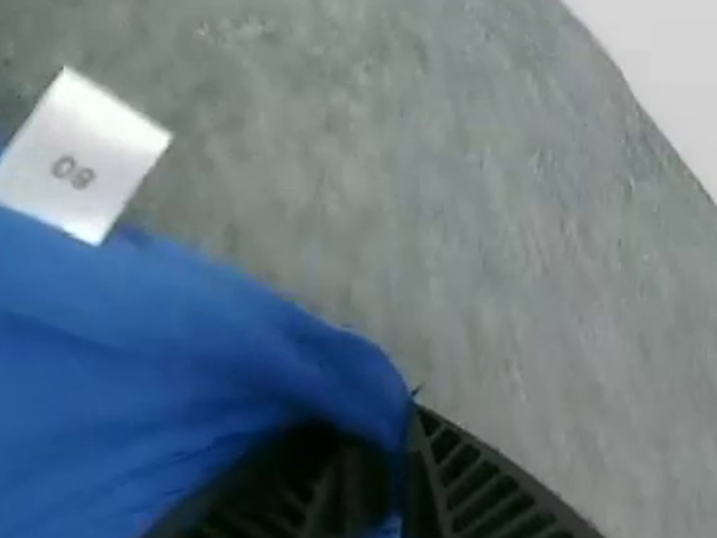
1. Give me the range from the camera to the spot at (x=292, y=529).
102 millimetres, roughly.
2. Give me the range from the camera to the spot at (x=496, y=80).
368 millimetres, roughly.
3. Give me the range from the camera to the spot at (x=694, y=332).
399 millimetres, roughly.
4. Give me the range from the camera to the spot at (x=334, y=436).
127 millimetres, roughly.
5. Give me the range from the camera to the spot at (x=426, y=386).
316 millimetres, roughly.
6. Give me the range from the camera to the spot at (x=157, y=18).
293 millimetres, roughly.
